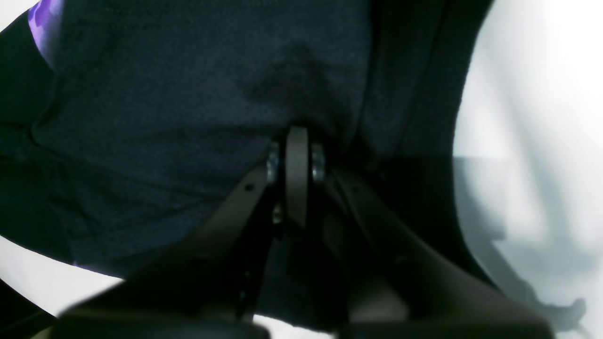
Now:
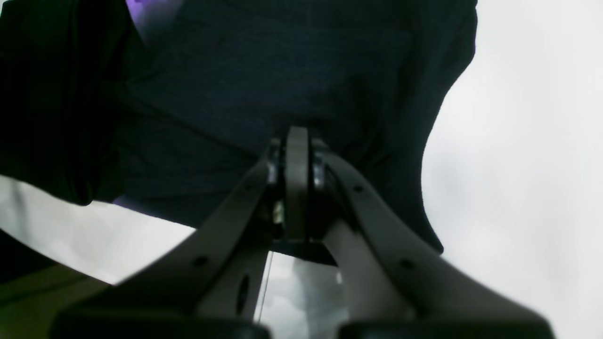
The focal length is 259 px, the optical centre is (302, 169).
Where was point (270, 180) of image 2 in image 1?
on the gripper
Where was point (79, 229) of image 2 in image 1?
[35, 277]
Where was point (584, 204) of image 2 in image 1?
[570, 142]
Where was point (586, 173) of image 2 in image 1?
[561, 85]
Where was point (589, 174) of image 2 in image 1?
[568, 87]
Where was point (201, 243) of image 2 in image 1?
on the gripper
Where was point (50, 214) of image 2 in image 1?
[14, 267]
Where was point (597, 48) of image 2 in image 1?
out of view
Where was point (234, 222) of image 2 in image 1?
on the gripper
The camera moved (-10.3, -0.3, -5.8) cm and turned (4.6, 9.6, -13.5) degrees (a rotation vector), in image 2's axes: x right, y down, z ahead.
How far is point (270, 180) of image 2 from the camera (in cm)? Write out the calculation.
In image 1: it moves with the camera, so can't triangulate
Depth ≈ 9.2 cm
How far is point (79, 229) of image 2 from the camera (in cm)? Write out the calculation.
In image 1: (35, 277)
Lens distortion: small
Corrected for the turn = (35, 277) rotated by (-4.6, -9.6, 13.5) degrees = (-115, 241)
Disparity in x = -115 − 79 = -194 px
Pixels from centre = -115 − 302 = -417 px
Depth = (focal length × move right − pixels from centre × move ahead) ÷ disparity = (259 × (-10.3) − (-417) × (-5.8)) ÷ (-194) = (-2667.7 − 2418.6) ÷ (-194) = -5086.3 ÷ (-194) = 26.2 cm
